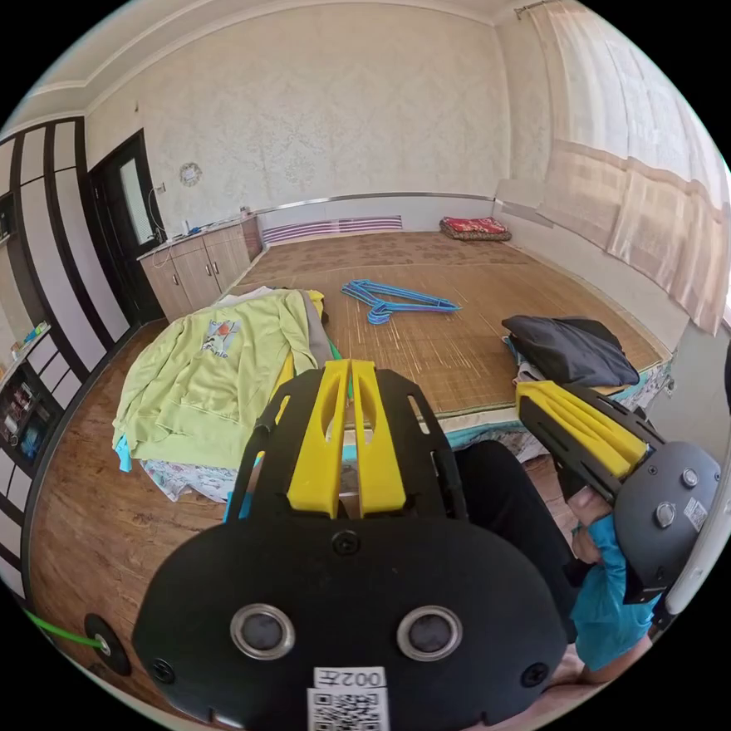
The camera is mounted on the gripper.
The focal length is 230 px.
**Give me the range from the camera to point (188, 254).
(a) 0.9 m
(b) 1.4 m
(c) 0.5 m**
b

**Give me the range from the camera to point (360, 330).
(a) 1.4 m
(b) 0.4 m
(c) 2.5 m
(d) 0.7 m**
d

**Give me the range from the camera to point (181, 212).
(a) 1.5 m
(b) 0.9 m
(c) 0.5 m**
a

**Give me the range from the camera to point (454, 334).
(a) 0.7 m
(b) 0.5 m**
a

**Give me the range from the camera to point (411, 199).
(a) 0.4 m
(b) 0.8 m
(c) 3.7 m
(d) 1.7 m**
d

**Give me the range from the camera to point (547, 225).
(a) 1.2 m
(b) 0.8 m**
a

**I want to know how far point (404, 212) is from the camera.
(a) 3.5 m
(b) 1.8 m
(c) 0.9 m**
b

